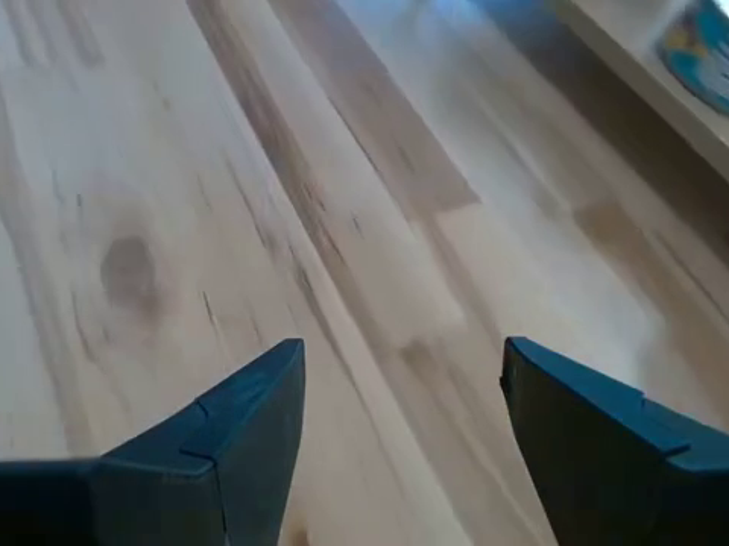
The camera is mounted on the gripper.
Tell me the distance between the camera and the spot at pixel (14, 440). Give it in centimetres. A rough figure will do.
13 centimetres
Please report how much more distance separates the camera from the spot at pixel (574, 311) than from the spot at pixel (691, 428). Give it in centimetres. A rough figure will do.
15 centimetres
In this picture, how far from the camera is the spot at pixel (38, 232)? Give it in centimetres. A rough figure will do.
16 centimetres
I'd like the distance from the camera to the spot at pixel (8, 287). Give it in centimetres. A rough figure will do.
15 centimetres
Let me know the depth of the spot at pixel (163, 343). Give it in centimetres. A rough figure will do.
16 centimetres
